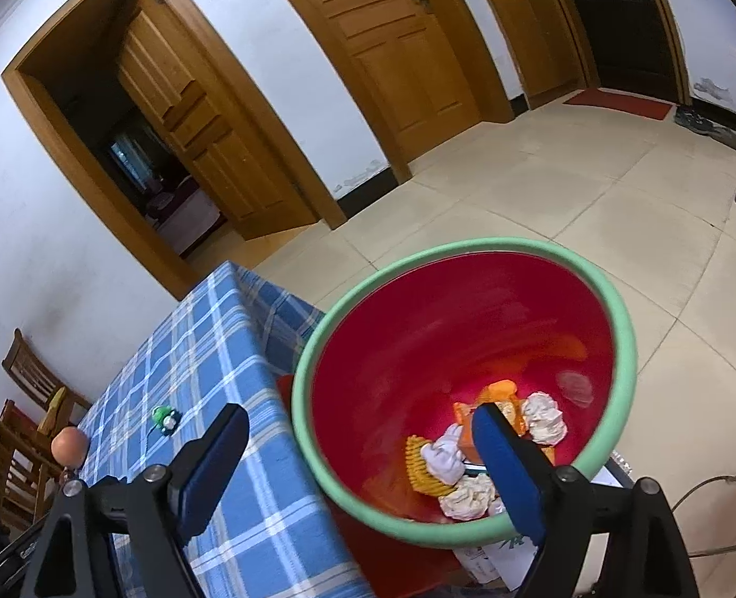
From the camera's viewpoint, is the point at column 464, row 542 closer in than the point at column 295, row 73? Yes or no?
Yes.
How far is the point at column 469, row 358 from me, looking through this camera? Use a full sentence.
The camera's distance to the point at column 469, row 358 comes out to 14.8 inches.
In terms of depth, which comes first from the camera: the point at column 287, row 52 or the point at column 412, row 308? Use a full sentence.
Of the point at column 287, row 52 and the point at column 412, row 308, the shallower in depth is the point at column 412, row 308.
Find the distance between the point at column 145, row 94 and the camera. Use a full sentence.
The point at column 145, row 94 is at a depth of 56.6 inches.
Is the camera more than 30 inches away from the point at column 248, row 121? Yes or no?
Yes.
